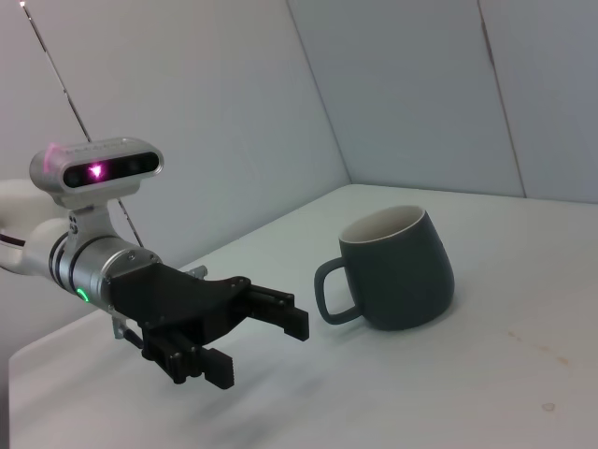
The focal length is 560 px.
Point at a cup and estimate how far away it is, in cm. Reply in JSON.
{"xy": [395, 262], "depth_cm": 46.7}
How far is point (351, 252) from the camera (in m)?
0.48
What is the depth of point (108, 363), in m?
0.64
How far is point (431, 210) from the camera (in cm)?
73.9
